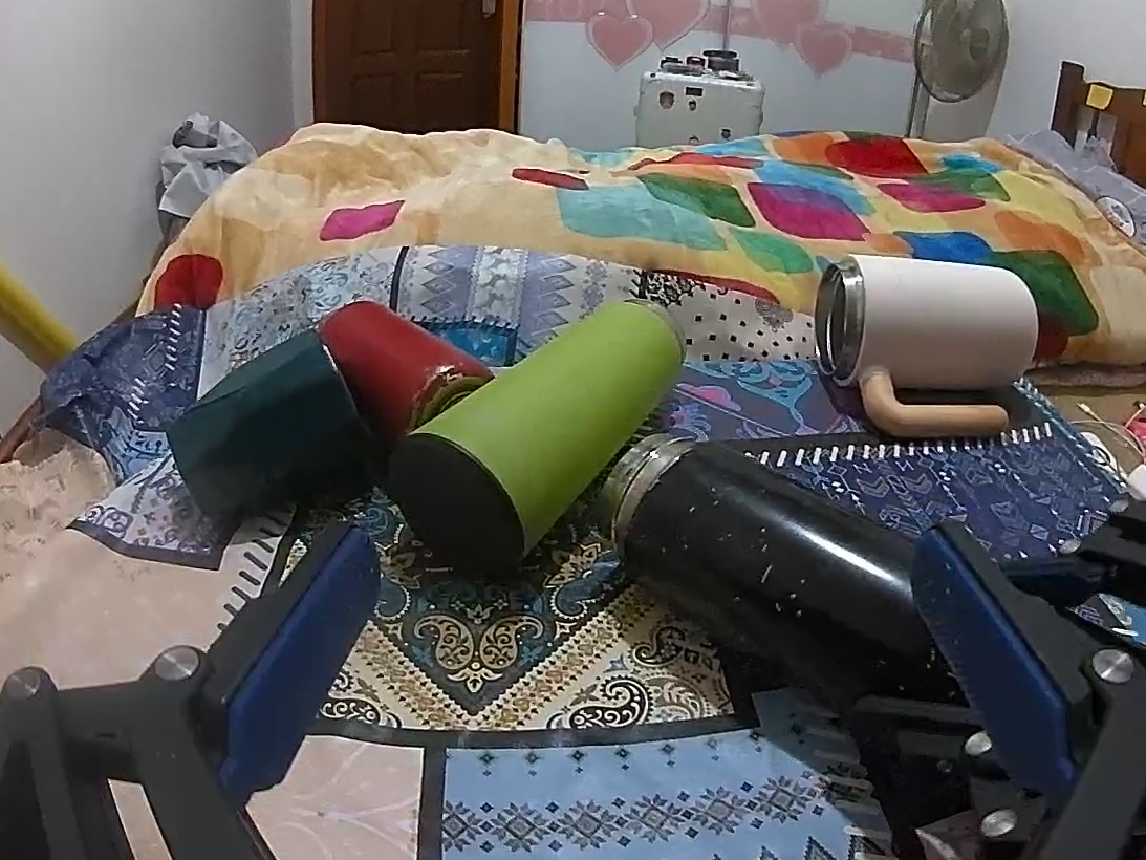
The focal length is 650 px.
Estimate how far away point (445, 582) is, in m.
0.237
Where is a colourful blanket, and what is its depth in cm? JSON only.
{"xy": [753, 214], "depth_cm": 80.8}
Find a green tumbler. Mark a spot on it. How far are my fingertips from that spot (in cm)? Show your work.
Where the fingertips would meet: pixel (646, 511), depth ~ 13.1 cm
Green tumbler: pixel (479, 479), depth ~ 21.8 cm
Forward = object depth - fingertip depth = 21.8 - 13.1 = 8.7 cm
Right of the fingertips ~ -5.9 cm
Down from the fingertips ~ 1.3 cm
Straight-line distance = sqrt(forward**2 + right**2 + down**2) = sqrt(8.7**2 + (-5.9)**2 + 1.3**2) = 10.6 cm
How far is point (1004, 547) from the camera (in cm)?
26.5
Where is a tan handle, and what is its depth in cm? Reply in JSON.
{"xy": [910, 422], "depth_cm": 34.4}
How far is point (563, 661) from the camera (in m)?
0.208
